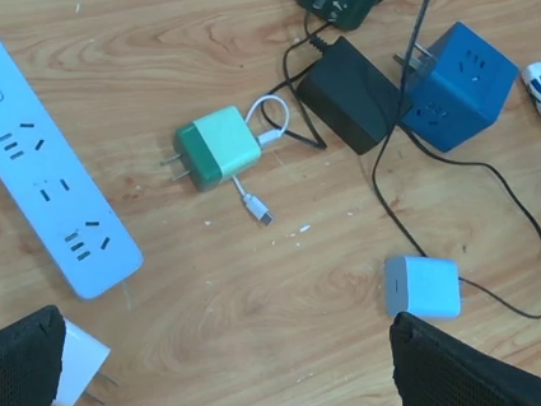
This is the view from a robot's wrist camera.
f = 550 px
1. Which way does the power strip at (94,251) travel if it's shoved inward, toward the photo's middle, left or right?
Right.
2. If an object sitting exactly at the photo's centre swapped places with the power strip, which way would the power strip move, right or left?
Right.
